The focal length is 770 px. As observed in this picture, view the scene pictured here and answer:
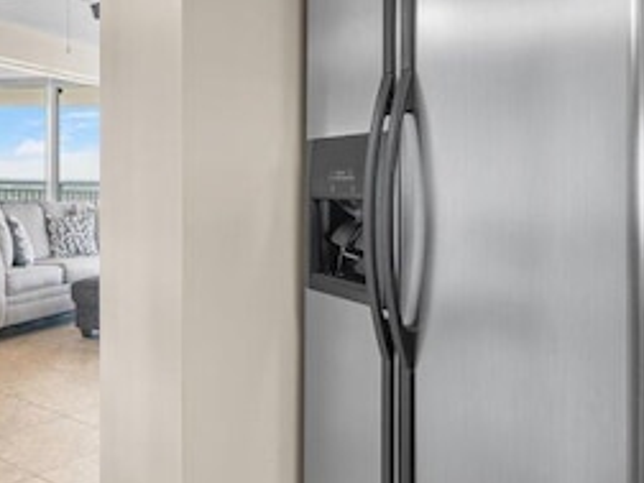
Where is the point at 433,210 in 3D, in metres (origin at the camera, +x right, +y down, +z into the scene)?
(0.21, -0.07, 1.60)

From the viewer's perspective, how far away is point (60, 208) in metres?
6.64

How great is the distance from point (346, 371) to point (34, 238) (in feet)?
16.0

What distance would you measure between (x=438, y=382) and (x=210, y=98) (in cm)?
90

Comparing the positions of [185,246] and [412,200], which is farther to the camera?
[185,246]

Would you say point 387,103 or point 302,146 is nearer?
point 387,103

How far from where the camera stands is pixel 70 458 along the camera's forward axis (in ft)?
10.8

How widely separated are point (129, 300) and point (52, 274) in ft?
12.6

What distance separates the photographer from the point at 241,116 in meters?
2.05

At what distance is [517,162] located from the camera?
1.41m

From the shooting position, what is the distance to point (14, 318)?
541 centimetres

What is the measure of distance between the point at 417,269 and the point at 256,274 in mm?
611

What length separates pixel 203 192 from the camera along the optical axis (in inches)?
78.7

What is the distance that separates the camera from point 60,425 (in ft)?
12.1

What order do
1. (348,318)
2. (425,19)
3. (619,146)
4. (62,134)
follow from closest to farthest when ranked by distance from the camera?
(619,146) < (425,19) < (348,318) < (62,134)

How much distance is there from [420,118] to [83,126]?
6.95 m

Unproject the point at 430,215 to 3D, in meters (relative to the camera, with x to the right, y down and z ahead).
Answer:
(0.21, -0.06, 1.61)

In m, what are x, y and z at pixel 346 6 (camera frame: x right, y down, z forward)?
(0.06, -0.59, 1.89)

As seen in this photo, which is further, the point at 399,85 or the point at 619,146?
the point at 399,85

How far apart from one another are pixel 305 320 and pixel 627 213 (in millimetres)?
1097

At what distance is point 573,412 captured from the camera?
4.49 ft

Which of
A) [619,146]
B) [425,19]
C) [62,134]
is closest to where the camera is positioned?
[619,146]

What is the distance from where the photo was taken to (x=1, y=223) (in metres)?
5.57
